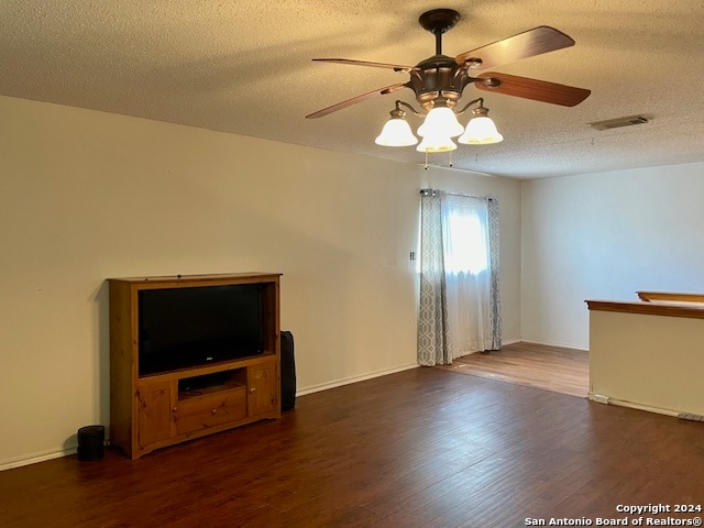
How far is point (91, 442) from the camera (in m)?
3.238
